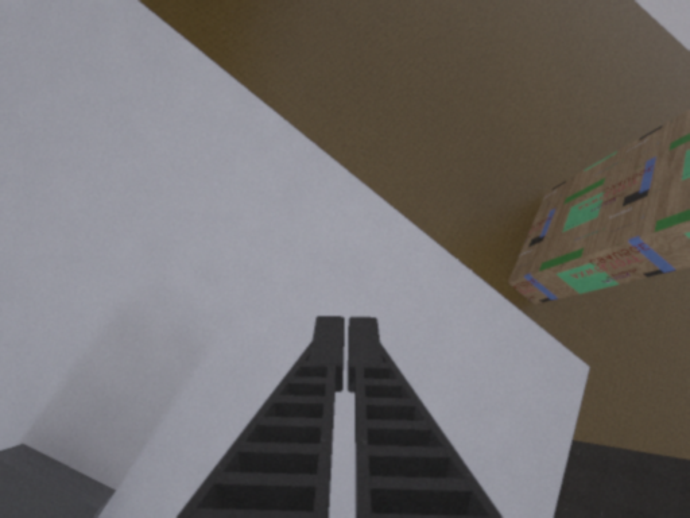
1. Compute the depth difference, the spot at pixel (600, 417) minus the spot at pixel (392, 251). Answer in cm.
99.9 cm
2. please estimate depth for the block near (46, 487)
Answer in cm.
17.5 cm
3. the depth at the spot at pixel (617, 126) (cm)?
206.6 cm
4. How far off is the spot at pixel (74, 223) from whoever took this picture (cm)?
24.8 cm
5. Which is more close to camera, the spot at pixel (644, 198) or the spot at pixel (581, 119)?
The spot at pixel (644, 198)
6. How far into the scene is the spot at pixel (243, 266), counting from the camera (cm)?
27.8 cm
